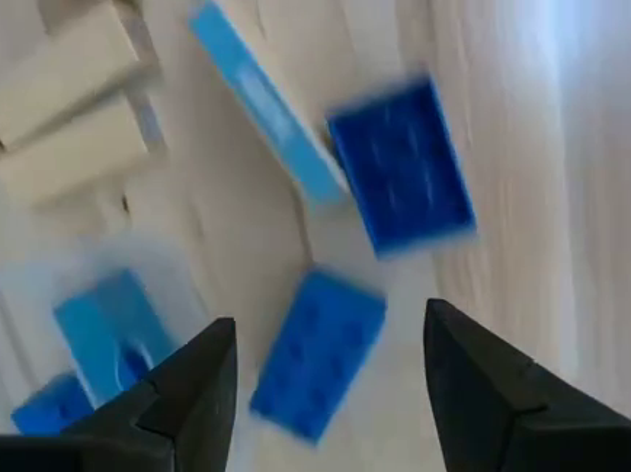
End to end, the blue brick spans about 6 cm.
Seen from the camera, the blue brick lies at a depth of 18 cm.
From the image, the width of the blue brick is estimated at 3 cm.
